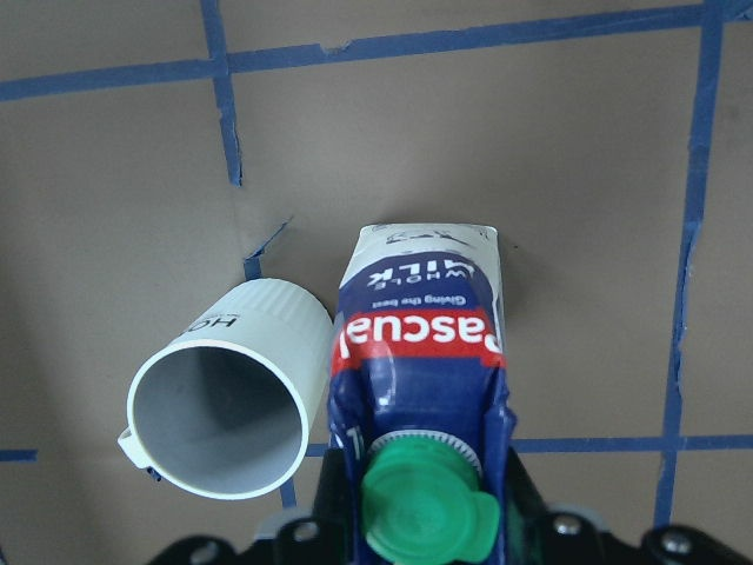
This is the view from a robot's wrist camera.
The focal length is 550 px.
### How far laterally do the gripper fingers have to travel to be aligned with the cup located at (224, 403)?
It's 101 mm left.

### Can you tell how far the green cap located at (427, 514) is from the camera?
Around 132 mm.

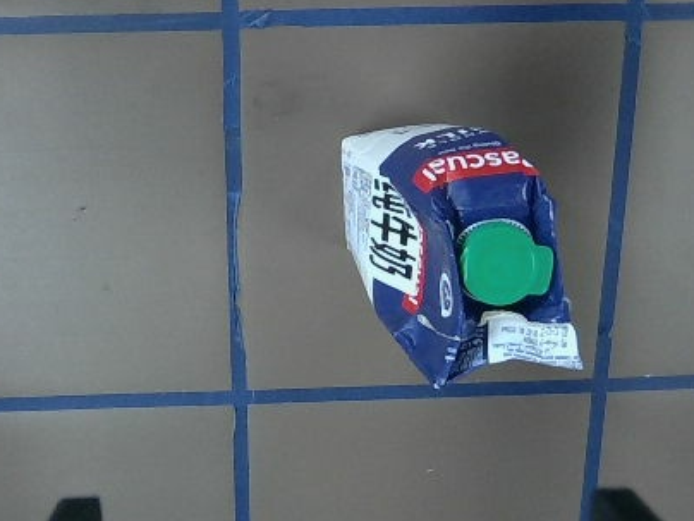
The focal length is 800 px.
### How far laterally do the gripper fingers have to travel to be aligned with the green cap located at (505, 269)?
It's 73 mm right.

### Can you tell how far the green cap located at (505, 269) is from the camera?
Around 303 mm.

